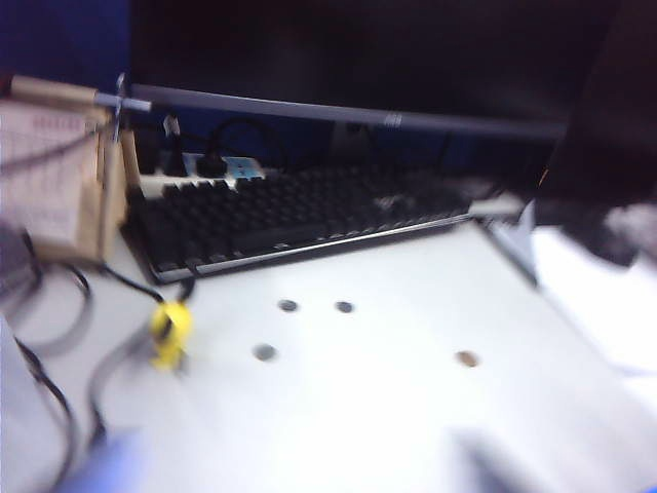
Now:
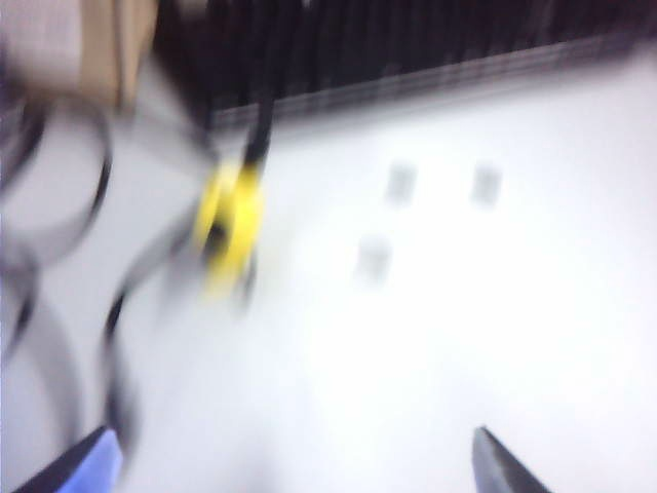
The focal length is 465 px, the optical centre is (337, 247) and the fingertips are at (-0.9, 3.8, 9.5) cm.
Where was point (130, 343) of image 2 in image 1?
[107, 403]
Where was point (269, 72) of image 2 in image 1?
[199, 247]
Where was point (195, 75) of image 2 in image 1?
[150, 250]
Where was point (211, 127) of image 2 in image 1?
[159, 281]
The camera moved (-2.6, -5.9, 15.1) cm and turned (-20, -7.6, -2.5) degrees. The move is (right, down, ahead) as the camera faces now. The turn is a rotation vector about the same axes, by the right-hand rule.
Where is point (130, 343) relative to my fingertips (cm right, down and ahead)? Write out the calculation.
Same point in image 1: (107, 403)
Lens distortion: small
Corrected for the turn = (107, 403) rotated by (20, 7.6, 2.5) degrees = (186, 224)
Shift in y = 224 − 343 = -119 px
Pixels from centre = 224 − 247 = -23 px
Depth = (focal length × move down − pixels from centre × move ahead) / shift = (465 × (-5.9) − (-23) × 15.1) / (-119) = (-2743.5 − (-347.3)) / (-119) = -2396.2 / (-119) = 20.1 cm
Right of the camera = (x − centre x) × depth / focal length = (130 − 337) × 20.1 / 465 = -8.9 cm
Down from the camera = (y − centre y) × depth / focal length = (343 − 247) × 20.1 / 465 = 4.1 cm
From the fingertips = (right, down, depth) − fingertips = (-8.9, 4.1, 20.1) − (-0.9, 3.8, 9.5) = (-8.0, 0.3, 10.6) cm
Between the fingers? no
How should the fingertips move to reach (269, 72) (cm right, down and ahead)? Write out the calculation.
Same point in image 1: (199, 247)
Lens distortion: small
Corrected for the turn = (199, 247) rotated by (20, 7.6, 2.5) degrees = (262, 75)
Shift in x = 262 − 269 = -7 px, too small to triangulate
Depth ≈ 29.8 cm
Right of the camera = (x − centre x) × depth / focal length = (269 − 337) × 29.8 / 465 = -4.4 cm
Down from the camera = (y − centre y) × depth / focal length = (72 − 247) × 29.8 / 465 = -11.2 cm
From the fingertips = (right, down, depth) − fingertips = (-4.4, -11.2, 29.8) − (-0.9, 3.8, 9.5) = (-3.5, -15.0, 20.3) cm
Between the fingers? no
